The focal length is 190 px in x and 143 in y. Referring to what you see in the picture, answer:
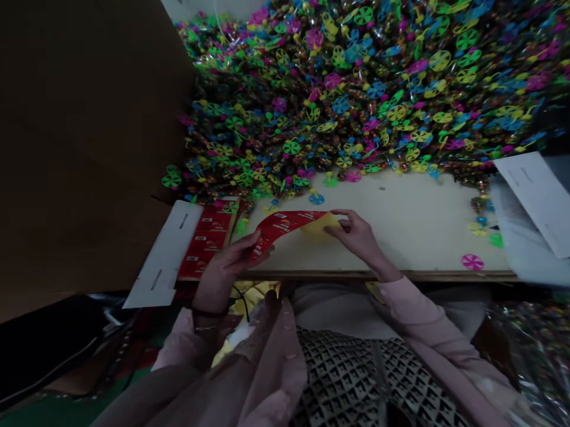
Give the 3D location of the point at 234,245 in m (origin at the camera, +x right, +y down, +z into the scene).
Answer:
(-0.081, 0.070, 0.319)

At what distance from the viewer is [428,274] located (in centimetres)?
38.2

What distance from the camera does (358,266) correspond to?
16.50 inches

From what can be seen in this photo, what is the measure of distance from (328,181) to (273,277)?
35.7 centimetres

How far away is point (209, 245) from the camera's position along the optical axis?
0.476 m

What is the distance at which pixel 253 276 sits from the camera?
0.407m

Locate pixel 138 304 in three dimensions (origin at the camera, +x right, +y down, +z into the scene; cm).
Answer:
(-29.7, 24.5, 41.5)

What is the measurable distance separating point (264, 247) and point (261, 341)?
0.470 ft

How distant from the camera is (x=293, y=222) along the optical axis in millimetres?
321

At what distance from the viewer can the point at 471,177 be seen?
45.6 cm

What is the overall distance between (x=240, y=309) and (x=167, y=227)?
796 mm

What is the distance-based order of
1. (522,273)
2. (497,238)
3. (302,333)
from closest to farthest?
(302,333) → (522,273) → (497,238)

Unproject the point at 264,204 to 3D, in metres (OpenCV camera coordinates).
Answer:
(-0.053, -0.034, 0.521)

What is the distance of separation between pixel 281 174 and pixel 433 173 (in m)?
0.404

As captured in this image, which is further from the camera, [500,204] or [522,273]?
[500,204]

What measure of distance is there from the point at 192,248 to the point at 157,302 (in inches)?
6.11

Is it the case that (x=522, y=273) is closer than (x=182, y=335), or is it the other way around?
(x=182, y=335)

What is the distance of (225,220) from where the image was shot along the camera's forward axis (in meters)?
0.501

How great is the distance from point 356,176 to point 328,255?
300 mm

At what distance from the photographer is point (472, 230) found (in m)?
0.426

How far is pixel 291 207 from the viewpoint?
0.516 meters

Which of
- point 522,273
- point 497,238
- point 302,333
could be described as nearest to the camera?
point 302,333

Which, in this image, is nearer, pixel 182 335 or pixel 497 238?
pixel 182 335
